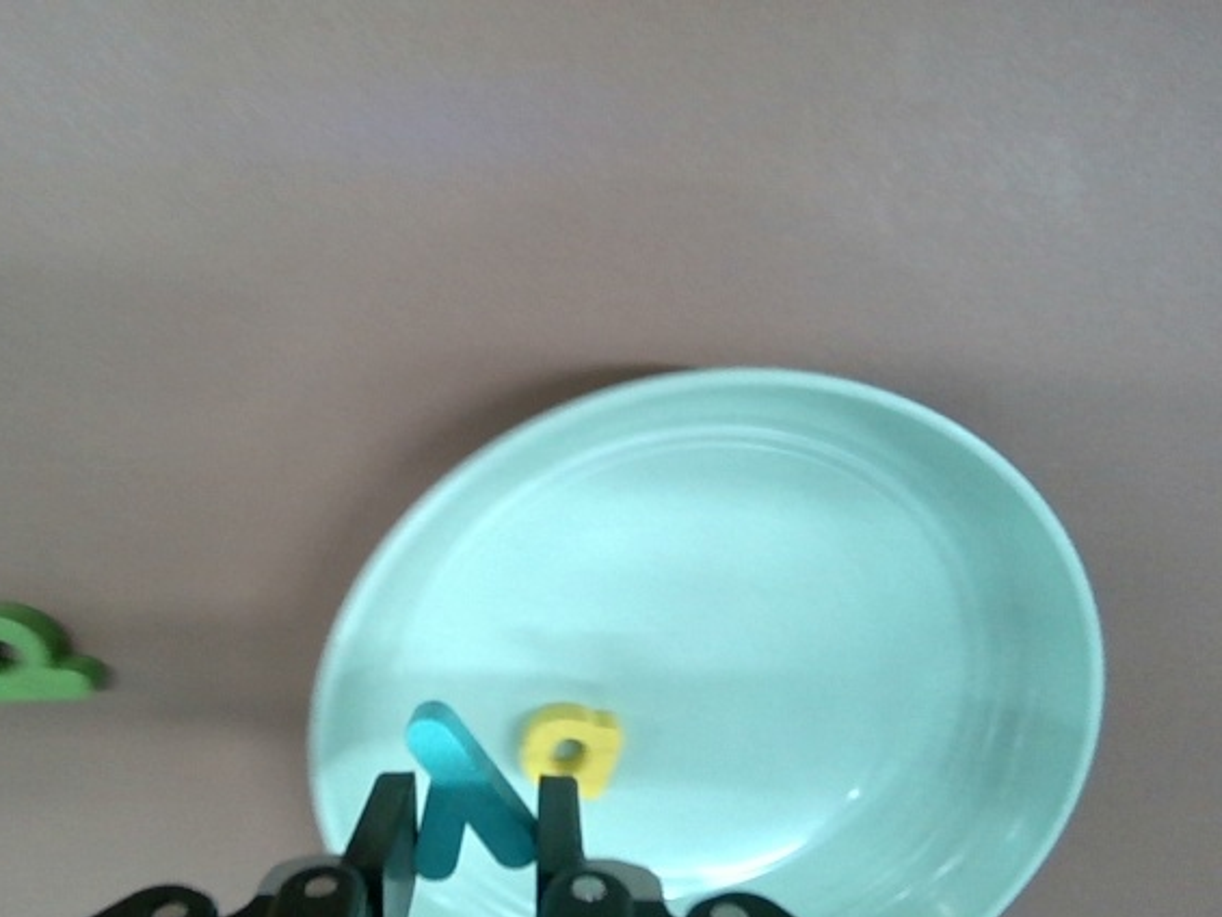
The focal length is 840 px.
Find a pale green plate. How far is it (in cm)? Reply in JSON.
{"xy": [825, 610], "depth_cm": 22.1}
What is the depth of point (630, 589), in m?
0.216
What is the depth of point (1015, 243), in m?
0.197
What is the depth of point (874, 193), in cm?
19.2
